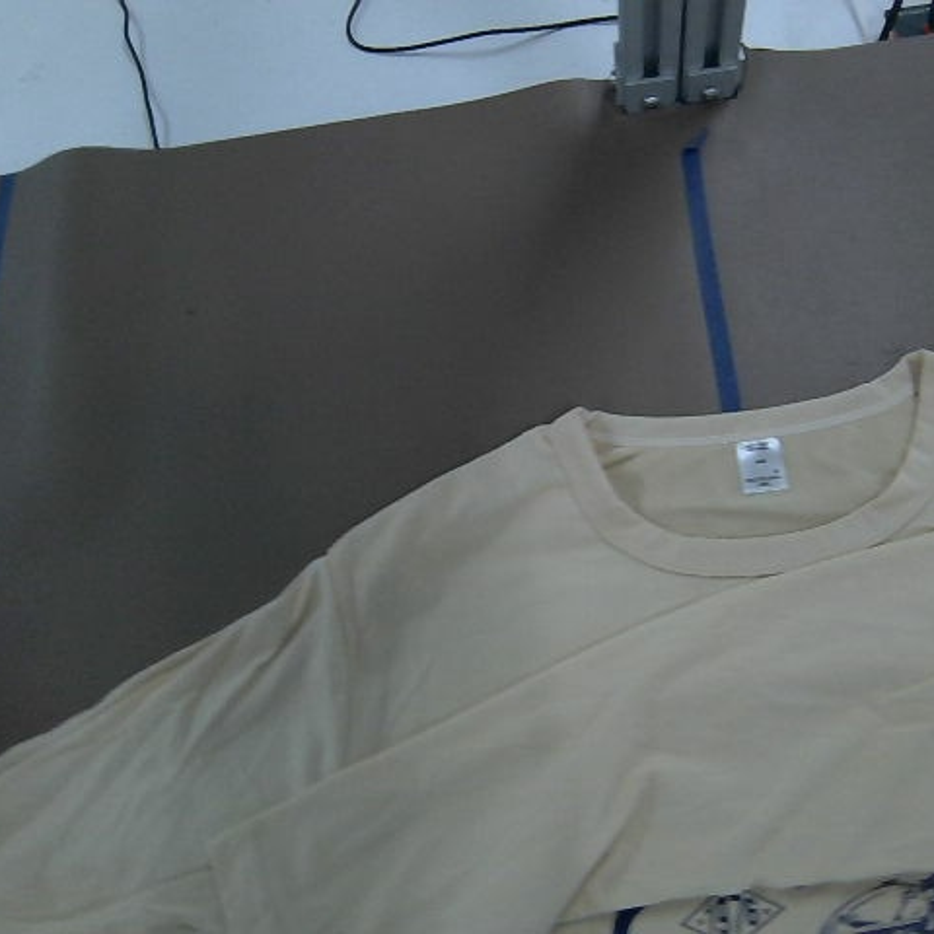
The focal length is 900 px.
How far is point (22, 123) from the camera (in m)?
0.693
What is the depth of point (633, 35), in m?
0.453
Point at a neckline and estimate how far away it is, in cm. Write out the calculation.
Location: (925, 374)
Edge pixels: (757, 411), (784, 571)
Apparent size = √((784 − 757)² + (571 − 411)²) = 162 px
Actual size ≈ 7.8 cm
Depth = focal length × actual size / apparent size = 900 × 7.8 / 162 = 43.3 cm
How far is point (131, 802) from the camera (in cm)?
39.5
